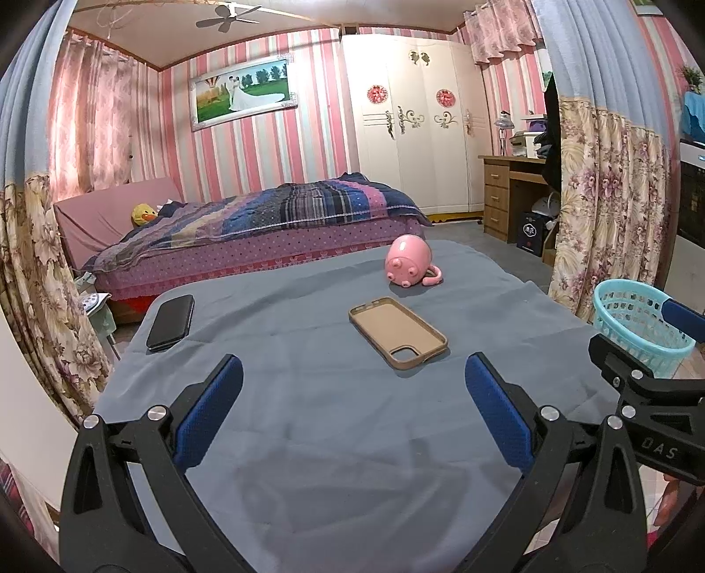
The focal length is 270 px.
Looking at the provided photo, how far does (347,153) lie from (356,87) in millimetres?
902

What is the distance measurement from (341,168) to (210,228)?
2.174m

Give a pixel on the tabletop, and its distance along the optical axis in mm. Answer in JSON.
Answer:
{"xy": [309, 423], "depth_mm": 233}

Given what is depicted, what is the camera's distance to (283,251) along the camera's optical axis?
51.55 inches

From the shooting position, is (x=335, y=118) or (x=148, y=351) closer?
(x=148, y=351)

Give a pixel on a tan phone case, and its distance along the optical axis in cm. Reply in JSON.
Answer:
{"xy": [398, 332], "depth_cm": 34.7}

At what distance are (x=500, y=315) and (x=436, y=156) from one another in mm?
2676

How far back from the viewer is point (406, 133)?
7.961 feet

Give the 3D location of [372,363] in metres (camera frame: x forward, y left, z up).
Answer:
(0.302, -0.024, -0.095)

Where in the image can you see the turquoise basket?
(635,322)

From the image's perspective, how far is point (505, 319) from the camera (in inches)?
13.11

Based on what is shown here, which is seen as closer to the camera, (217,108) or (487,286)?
(487,286)

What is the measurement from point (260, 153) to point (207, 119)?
85.5 cm

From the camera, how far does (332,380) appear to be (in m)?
0.283

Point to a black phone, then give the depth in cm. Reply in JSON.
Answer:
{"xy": [171, 322], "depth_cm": 39.7}

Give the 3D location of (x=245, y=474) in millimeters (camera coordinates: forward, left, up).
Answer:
(179, 93, -169)

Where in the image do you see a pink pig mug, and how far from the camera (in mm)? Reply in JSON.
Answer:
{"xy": [409, 261], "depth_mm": 439}

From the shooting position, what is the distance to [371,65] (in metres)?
2.096

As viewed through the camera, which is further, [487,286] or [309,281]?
[309,281]

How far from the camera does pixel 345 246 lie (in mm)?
1343

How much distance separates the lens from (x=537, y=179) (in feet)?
4.881

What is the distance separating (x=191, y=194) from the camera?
2867 mm
